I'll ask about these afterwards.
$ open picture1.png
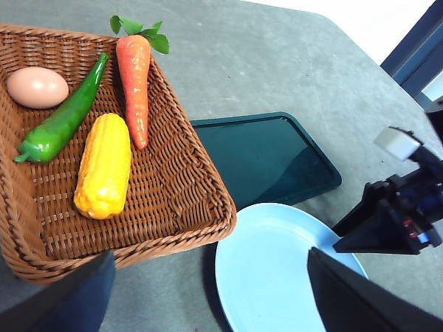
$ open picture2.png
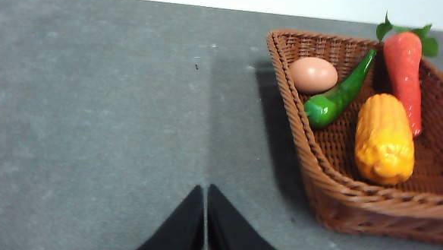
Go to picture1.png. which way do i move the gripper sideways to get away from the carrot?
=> Right.
